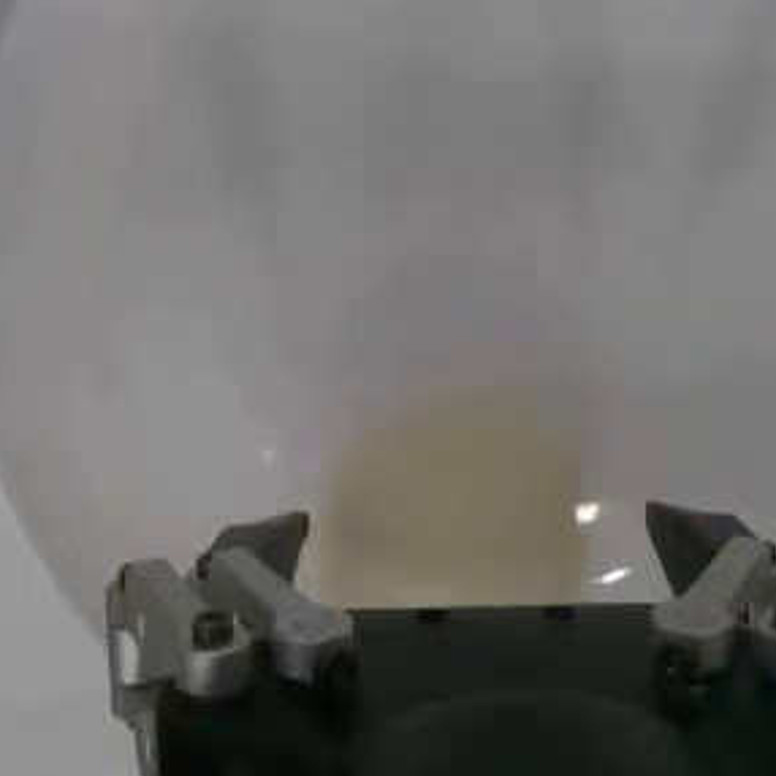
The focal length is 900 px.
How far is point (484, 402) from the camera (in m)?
0.278
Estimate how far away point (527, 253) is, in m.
0.278
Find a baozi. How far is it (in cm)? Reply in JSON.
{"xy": [465, 500], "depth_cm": 27.8}
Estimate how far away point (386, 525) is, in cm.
27.6
